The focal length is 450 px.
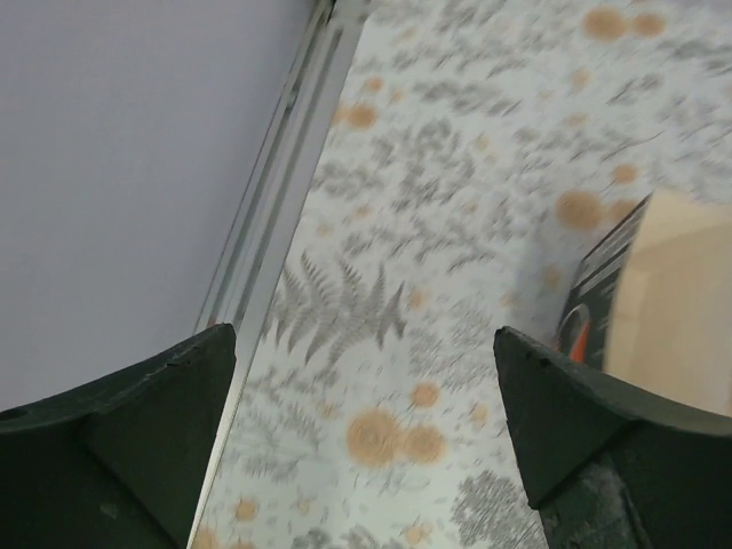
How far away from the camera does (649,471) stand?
0.067 m

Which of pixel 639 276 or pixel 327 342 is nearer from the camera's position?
pixel 639 276

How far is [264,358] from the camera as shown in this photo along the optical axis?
0.391 metres

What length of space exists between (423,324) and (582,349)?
13.6 centimetres

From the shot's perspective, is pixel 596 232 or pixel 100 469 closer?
pixel 100 469

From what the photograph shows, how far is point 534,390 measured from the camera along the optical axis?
0.370 feet

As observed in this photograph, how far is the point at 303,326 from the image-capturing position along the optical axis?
0.395m

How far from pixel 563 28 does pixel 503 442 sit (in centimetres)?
40.1

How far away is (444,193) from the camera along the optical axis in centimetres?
41.1

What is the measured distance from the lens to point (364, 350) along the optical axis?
1.257ft

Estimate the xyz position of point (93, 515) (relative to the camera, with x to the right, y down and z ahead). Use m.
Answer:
(-0.046, 0.039, 0.074)

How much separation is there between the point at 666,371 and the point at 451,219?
0.217m

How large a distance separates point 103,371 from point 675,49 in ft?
1.901

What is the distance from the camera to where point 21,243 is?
0.246 meters

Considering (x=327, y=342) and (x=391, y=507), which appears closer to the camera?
(x=391, y=507)

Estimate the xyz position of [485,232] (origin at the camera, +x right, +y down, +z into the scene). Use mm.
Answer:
(105, -41, 397)

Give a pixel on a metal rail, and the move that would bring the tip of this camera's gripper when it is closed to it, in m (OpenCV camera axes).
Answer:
[270, 219], offset (-0.094, -0.078, 0.293)

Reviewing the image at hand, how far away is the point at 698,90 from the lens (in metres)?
0.409
